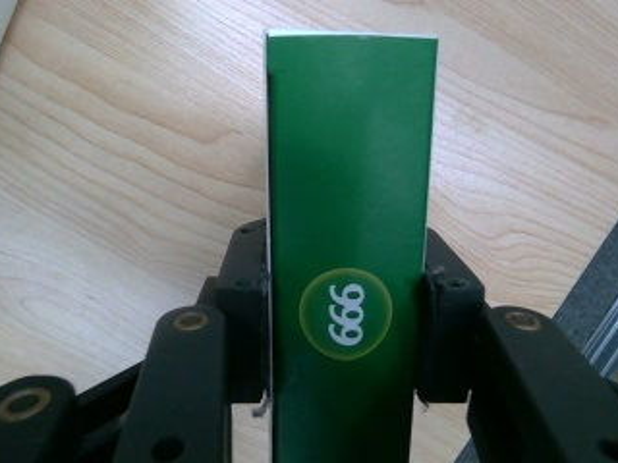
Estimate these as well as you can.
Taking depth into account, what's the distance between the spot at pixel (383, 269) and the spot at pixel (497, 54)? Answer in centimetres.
around 17.5 centimetres
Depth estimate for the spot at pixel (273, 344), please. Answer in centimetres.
around 8.2 centimetres
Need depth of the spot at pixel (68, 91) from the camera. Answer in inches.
around 7.6 inches
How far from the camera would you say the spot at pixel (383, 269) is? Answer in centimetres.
around 8.0 centimetres
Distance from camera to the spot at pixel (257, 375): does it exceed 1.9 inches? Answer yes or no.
yes
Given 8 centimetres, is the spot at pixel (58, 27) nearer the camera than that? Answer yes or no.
no
